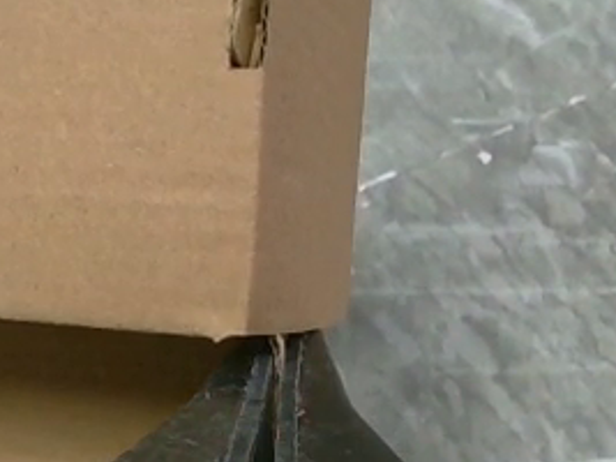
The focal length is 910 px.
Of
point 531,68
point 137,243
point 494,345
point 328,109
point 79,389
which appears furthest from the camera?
point 531,68

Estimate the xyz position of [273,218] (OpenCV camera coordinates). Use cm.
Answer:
(-0.5, -0.2, 12.3)

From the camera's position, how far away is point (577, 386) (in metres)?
0.382

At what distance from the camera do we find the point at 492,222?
0.406 metres

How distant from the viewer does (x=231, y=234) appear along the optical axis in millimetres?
117

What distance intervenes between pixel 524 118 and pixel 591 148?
0.034 metres

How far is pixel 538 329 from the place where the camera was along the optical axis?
390 mm

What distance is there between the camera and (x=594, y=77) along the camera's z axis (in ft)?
1.433

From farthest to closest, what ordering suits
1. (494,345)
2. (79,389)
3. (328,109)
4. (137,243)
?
(494,345)
(79,389)
(328,109)
(137,243)

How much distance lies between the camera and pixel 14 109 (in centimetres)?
12.5

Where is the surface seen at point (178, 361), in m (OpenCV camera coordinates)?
(-0.024, 0.024, 0.170)

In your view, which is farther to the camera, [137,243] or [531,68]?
[531,68]

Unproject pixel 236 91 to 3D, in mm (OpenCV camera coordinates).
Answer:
(-9, -18, 118)

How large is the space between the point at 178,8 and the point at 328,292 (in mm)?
55

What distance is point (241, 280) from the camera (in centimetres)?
11.6

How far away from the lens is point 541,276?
0.399 m

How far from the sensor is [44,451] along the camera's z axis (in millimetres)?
166

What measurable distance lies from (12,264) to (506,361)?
0.293 meters

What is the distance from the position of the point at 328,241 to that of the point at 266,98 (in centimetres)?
3.8

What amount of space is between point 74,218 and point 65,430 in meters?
0.061

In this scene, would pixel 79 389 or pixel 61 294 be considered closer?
pixel 61 294
